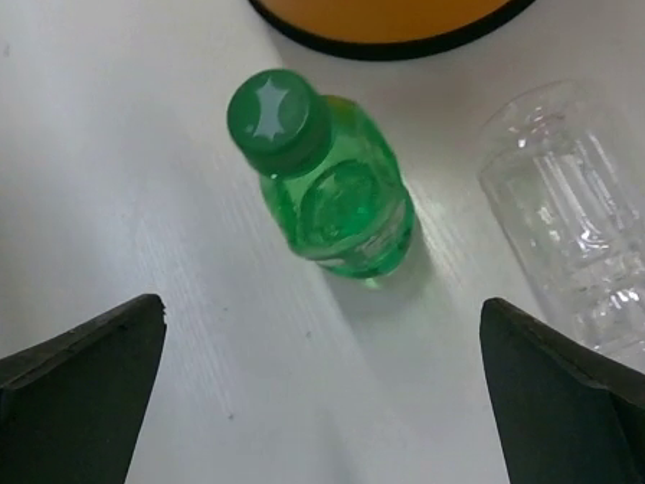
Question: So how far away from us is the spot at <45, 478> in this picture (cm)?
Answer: From the viewpoint of this photo, the spot at <45, 478> is 9.4 centimeters away.

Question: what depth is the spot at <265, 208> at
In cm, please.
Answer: The photo places the spot at <265, 208> at a depth of 33.4 centimeters.

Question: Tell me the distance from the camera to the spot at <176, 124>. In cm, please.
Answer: Looking through the camera, the spot at <176, 124> is about 36.1 centimeters away.

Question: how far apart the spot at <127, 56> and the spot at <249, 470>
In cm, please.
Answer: The distance of the spot at <127, 56> from the spot at <249, 470> is about 27.5 centimeters.

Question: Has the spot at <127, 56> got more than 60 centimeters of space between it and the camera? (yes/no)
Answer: No.

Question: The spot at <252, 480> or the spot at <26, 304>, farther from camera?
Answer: Comparing the spot at <26, 304> and the spot at <252, 480>, the more distant object is the spot at <26, 304>.

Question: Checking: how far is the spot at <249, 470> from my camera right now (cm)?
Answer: The spot at <249, 470> has a depth from the camera of 30.3 centimeters.

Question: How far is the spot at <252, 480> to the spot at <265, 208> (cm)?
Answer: The real-world distance between the spot at <252, 480> and the spot at <265, 208> is approximately 15.0 centimeters.

